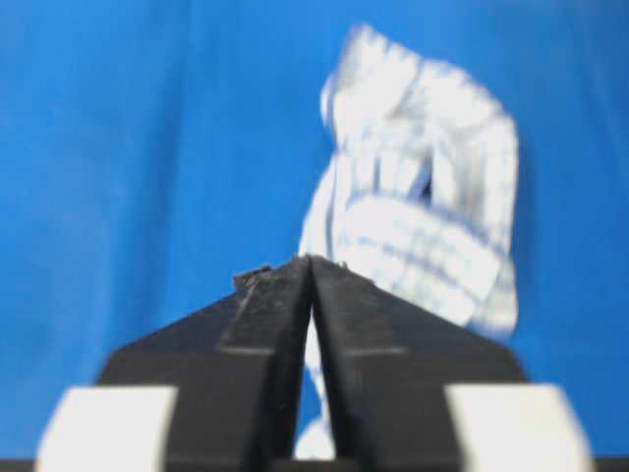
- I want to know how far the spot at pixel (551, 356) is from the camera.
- The spot at pixel (551, 356) appears at a camera distance of 333 mm.
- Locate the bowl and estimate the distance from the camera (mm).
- I'd need a view that shows the bowl, and this one doesn't.
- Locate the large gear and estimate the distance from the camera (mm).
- I can't spot any large gear.
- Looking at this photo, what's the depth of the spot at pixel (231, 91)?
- The camera is separated from the spot at pixel (231, 91) by 406 mm.
